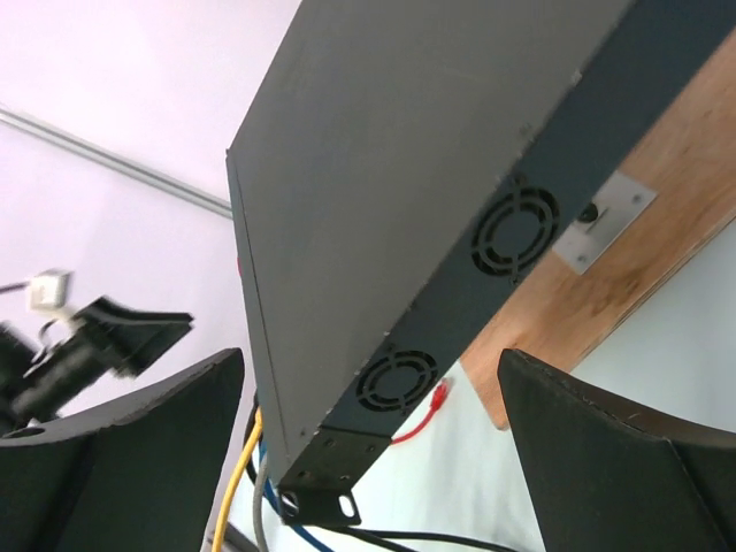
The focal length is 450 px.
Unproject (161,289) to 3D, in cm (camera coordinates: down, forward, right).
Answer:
(2.3, 101.6, -48.1)

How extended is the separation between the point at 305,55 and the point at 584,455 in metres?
0.429

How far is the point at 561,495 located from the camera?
98mm

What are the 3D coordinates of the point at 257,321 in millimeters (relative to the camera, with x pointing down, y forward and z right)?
(29, 302, -78)

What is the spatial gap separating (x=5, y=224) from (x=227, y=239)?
1.433 ft

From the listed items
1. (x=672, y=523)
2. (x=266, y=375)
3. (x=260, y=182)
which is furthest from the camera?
(x=260, y=182)

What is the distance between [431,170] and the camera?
0.189 m

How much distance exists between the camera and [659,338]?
0.383m

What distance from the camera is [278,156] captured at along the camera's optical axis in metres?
0.386

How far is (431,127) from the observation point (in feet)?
0.657

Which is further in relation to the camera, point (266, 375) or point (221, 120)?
point (221, 120)

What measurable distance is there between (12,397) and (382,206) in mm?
550

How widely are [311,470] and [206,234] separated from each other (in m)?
0.981

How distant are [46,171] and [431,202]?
103.7 centimetres

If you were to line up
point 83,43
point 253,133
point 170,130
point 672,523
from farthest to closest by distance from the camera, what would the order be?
point 170,130
point 83,43
point 253,133
point 672,523

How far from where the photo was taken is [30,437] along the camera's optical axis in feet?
0.204

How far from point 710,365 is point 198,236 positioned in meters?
1.022

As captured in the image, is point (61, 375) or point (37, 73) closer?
point (61, 375)

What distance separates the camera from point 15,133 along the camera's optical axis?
902mm

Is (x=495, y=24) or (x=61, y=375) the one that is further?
(x=61, y=375)

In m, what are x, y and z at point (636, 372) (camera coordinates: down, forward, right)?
(0.081, 0.388, 0.229)

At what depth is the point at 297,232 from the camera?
0.294m

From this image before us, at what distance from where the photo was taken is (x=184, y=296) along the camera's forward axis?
1.042 m
